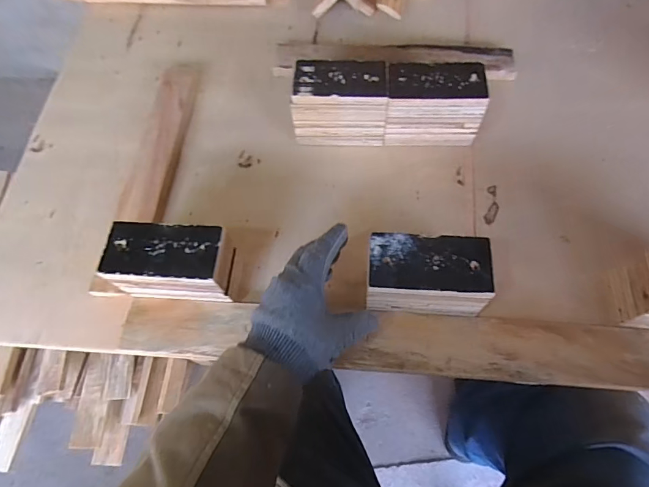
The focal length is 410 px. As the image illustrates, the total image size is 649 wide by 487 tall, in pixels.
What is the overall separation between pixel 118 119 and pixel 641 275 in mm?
669

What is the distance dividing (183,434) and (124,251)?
19.6 cm

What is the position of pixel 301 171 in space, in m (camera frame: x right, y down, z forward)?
(-0.031, -0.096, 0.549)

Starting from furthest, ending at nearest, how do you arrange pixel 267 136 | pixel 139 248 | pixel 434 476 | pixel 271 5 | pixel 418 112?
pixel 434 476 > pixel 271 5 > pixel 267 136 > pixel 418 112 > pixel 139 248

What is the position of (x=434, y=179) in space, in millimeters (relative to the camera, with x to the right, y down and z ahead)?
(143, -83, 531)

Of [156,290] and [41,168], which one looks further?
[41,168]

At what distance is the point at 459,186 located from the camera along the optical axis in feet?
1.722

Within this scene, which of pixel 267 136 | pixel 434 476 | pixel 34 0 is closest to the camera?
pixel 267 136

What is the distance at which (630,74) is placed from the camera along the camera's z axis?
568 mm

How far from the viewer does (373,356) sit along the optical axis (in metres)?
0.430

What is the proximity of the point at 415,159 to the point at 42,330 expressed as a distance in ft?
1.624

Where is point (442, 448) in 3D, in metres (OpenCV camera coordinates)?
(0.266, 0.461, 0.922)

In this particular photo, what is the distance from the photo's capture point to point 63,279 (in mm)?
512

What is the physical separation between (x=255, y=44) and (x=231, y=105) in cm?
12.4

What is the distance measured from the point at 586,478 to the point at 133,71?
0.799 meters

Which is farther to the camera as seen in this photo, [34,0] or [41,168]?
[34,0]

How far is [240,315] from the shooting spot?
1.506ft

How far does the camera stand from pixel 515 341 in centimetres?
43.3

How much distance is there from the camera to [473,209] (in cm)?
51.1

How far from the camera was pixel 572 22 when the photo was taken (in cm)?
61.4

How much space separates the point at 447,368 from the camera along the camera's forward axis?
421 millimetres

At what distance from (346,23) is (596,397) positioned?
24.85 inches

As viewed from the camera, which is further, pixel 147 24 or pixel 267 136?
pixel 147 24
